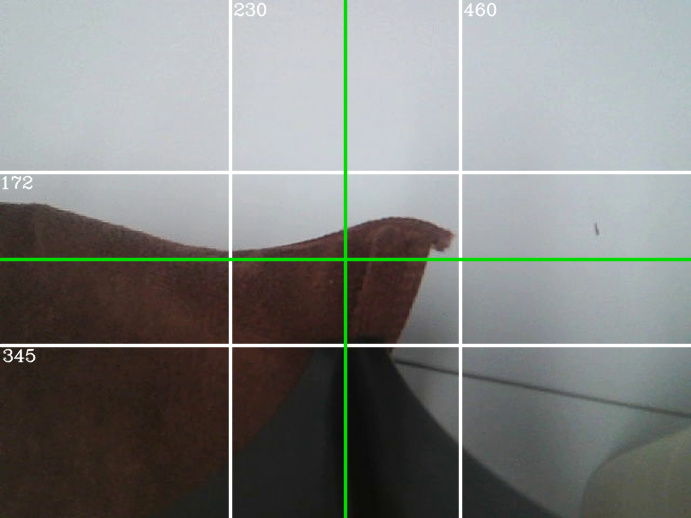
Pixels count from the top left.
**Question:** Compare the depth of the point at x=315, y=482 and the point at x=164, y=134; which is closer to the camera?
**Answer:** the point at x=315, y=482

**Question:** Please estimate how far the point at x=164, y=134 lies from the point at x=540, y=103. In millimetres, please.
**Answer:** 233 millimetres

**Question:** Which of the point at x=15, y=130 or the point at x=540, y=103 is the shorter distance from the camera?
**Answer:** the point at x=15, y=130

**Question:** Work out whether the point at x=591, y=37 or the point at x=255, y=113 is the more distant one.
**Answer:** the point at x=591, y=37

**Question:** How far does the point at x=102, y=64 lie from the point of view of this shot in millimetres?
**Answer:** 323 millimetres

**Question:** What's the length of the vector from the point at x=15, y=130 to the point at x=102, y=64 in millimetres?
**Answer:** 63 millimetres

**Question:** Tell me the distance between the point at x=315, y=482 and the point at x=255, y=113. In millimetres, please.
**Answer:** 279 millimetres

